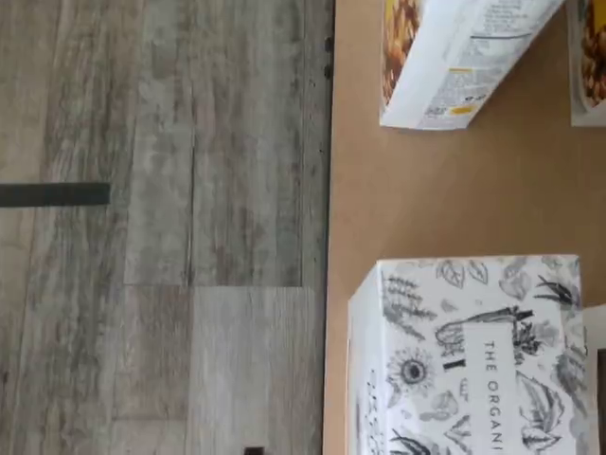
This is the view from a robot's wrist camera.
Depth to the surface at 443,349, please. Roughly 0.175 m.
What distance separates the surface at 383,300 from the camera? Roughly 0.181 m.
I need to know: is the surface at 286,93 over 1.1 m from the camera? Nope.
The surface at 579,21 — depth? Roughly 0.374 m.
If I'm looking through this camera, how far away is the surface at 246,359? Roughly 0.426 m.
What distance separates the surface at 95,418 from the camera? Roughly 0.415 m.
